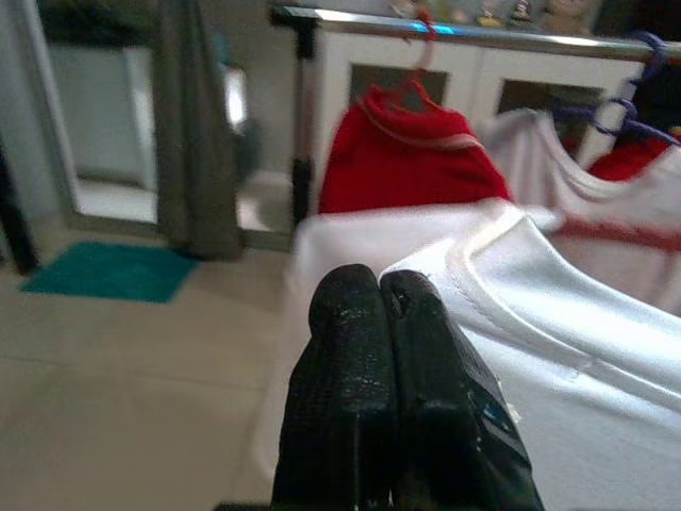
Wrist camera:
deeper object, the surface at (663, 45) vs the surface at (445, 326) = The surface at (663, 45).
3D distance between the surface at (438, 27) and the surface at (321, 306) = 47.6 centimetres.
the surface at (438, 27) depth (from camera) = 46.2 centimetres.
viewer distance to the surface at (597, 312) = 12.4 centimetres.
